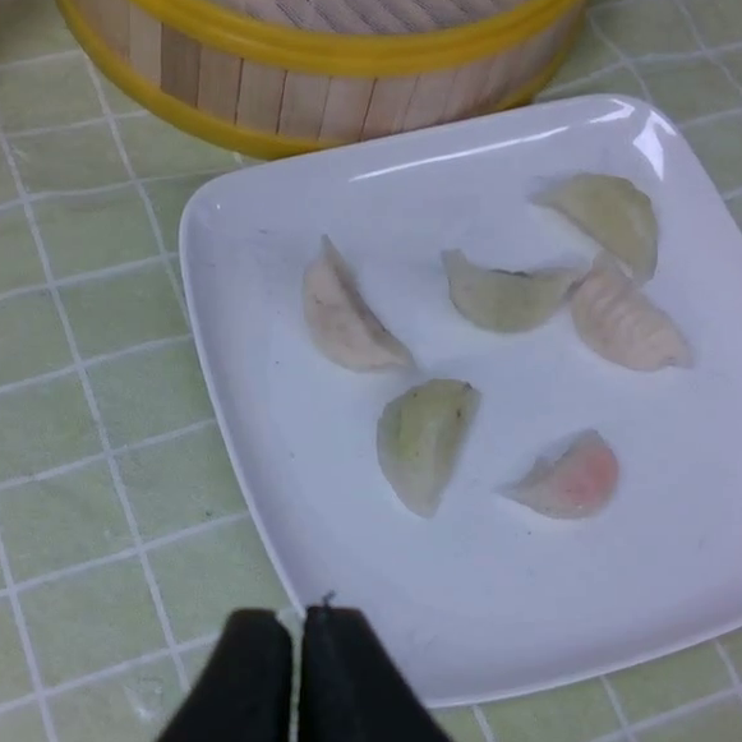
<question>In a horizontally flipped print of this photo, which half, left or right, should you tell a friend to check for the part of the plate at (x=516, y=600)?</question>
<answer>left</answer>
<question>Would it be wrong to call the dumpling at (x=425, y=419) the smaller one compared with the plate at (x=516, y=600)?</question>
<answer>no</answer>
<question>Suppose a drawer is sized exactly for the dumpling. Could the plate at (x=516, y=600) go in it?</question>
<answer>no</answer>
